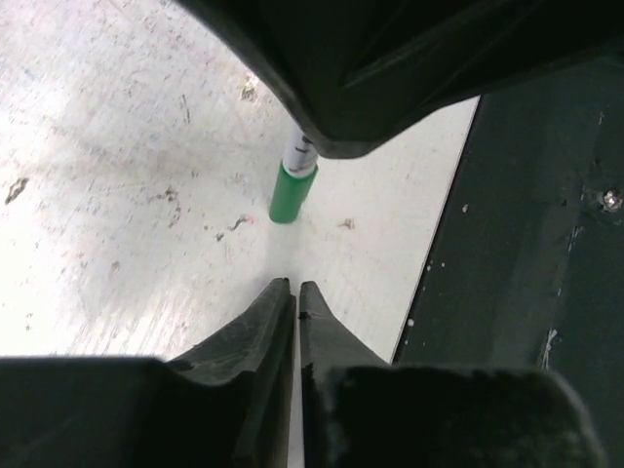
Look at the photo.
What's the forward offset of the green cap from the fingertips along the tool axis? [cm] Just the number.
Answer:
1.9
